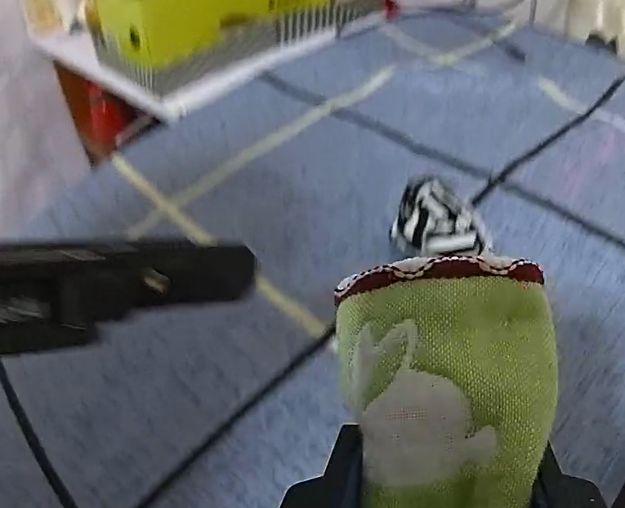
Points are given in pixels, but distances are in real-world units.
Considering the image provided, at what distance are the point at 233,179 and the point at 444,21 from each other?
355 mm

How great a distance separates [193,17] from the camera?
1.690ft

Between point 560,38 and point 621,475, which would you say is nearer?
point 621,475

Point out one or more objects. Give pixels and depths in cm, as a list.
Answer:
- blue bedspread [193,407]: 23.5 cm
- folded green cloth [447,431]: 9.2 cm
- sock [434,223]: 26.6 cm

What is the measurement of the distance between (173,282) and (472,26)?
524mm

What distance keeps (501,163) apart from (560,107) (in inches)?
4.58

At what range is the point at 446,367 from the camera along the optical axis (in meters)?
0.098

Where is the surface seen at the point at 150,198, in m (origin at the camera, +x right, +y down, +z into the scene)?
(-0.121, -0.042, 0.358)

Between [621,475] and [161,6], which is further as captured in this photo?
[161,6]

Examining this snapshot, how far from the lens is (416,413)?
9.7cm

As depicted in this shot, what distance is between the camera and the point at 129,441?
226 millimetres

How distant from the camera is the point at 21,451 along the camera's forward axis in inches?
9.00

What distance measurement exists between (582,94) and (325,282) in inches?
12.38

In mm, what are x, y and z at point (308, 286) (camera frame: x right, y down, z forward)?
(-2, 18, 277)

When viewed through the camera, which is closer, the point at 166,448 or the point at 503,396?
the point at 503,396

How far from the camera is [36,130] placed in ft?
3.290

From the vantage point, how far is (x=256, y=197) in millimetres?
339

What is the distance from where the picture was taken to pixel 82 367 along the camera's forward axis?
0.262m
